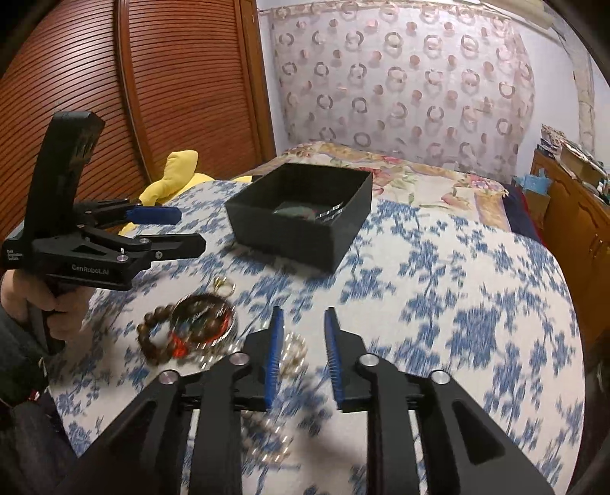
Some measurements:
In camera coordinates, pixel (x=248, y=348) has a depth of nine centimetres.
The slatted wooden wardrobe door at (x=183, y=76) is farther from the camera than pixel (x=416, y=289) by forty-nine centimetres.
From the lens, pixel (x=401, y=68) is about one hundred twenty-nine centimetres away.
Straight-line distance, pixel (x=401, y=68) to the slatted wooden wardrobe door at (x=183, y=76): one hundred fifty-nine centimetres.
The distance from the camera to pixel (x=320, y=285) comes out to twenty-two centimetres.
From the lens, pixel (x=293, y=55) is about one hundred fifty-five centimetres away.
